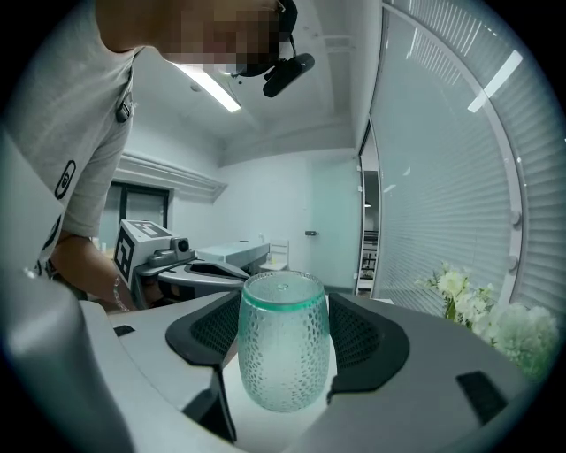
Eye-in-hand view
what is distance of the surface at (169, 243) to the camera
(in m) Return JSON. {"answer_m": 0.16}
Camera-to-surface at (210, 195) range (m)? Return JSON. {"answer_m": 2.92}
Where along the depth axis is the surface at (274, 134), counting from the camera (m)? Return JSON. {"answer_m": 2.44}
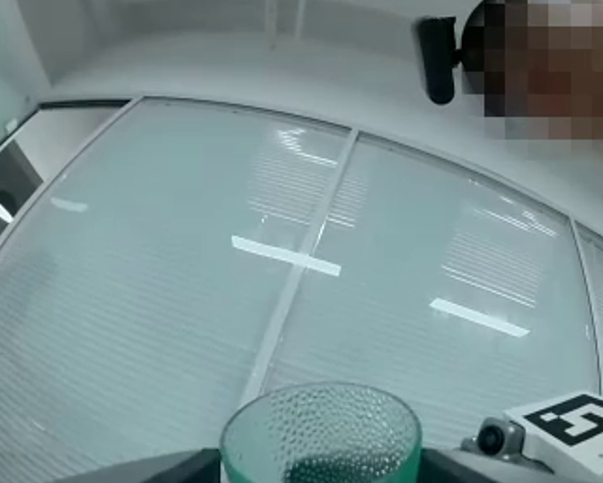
what is distance of the surface at (347, 331) to the camera
(in m) Return JSON. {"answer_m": 0.67}
Camera-to-surface at (438, 321) range (m)? Return JSON. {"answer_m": 0.70}
Where along the depth axis is the surface at (504, 429), counting from the camera (m)? Return JSON. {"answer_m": 0.11}
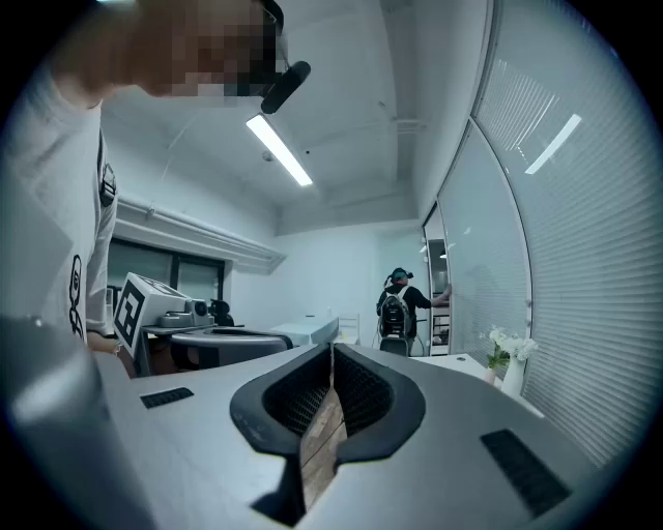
what is distance of the surface at (386, 172) to the camera
(in m) Return JSON. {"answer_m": 2.51}
Camera-to-surface at (431, 218) range (m)? Return JSON. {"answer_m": 2.12}
Where along the depth axis is the surface at (418, 204), counting from the camera (m)? Return JSON. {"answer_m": 2.44}
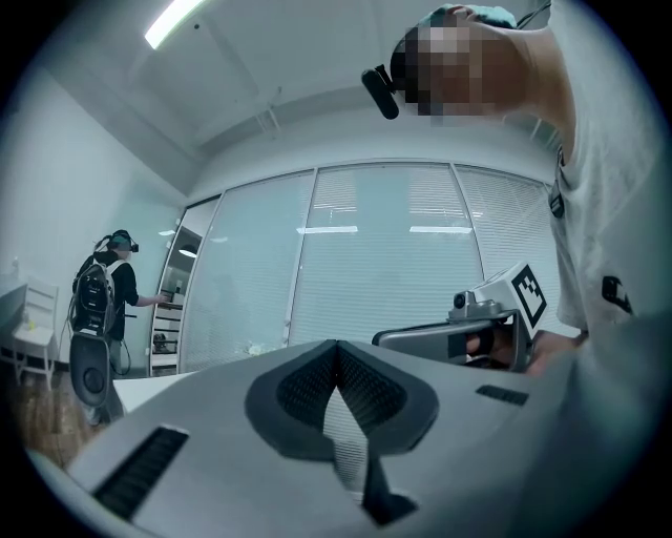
what is distance of the surface at (336, 280) to the camera
(in m) Return JSON. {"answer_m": 0.88}
Camera-to-surface at (268, 170) range (m)? Return JSON. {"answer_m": 1.32}
Where along the depth axis is the surface at (338, 168), counting from the camera (m)? Return JSON. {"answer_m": 1.16}
